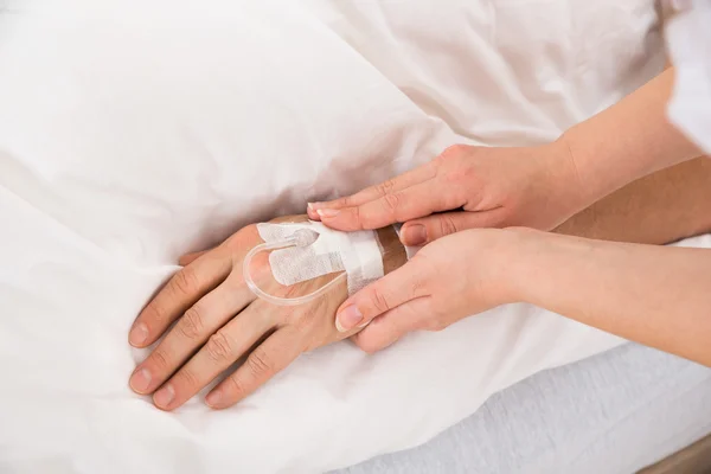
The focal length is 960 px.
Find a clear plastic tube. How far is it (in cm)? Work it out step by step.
Position in the image: (276, 245)
Edge pixels: (244, 260), (333, 286)
Apparent span = √((333 − 244)² + (286 − 260)²) = 93 px
Physical span ≈ 6.0 cm
Depth = focal length × physical span ÷ apparent span = 960 × 6.0 ÷ 93 = 61.9 cm
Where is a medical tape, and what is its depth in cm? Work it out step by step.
Position in the image: (324, 255)
Edge pixels: (260, 236), (382, 262)
Apparent span = √((382 − 260)² + (262 − 236)²) = 125 px
Physical span ≈ 8.1 cm
Depth = focal length × physical span ÷ apparent span = 960 × 8.1 ÷ 125 = 62.2 cm
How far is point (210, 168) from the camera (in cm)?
58.4
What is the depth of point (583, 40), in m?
0.685
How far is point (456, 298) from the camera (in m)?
0.614
